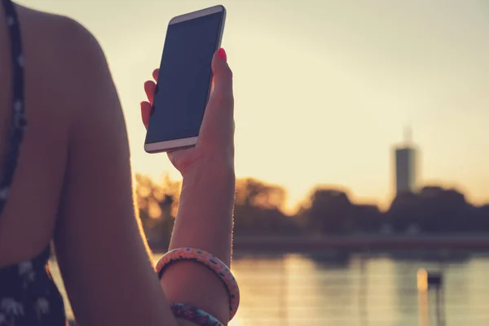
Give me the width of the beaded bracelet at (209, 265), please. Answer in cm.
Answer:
Around 7 cm
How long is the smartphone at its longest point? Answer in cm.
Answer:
Around 16 cm
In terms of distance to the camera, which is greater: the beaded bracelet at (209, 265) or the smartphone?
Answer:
The smartphone
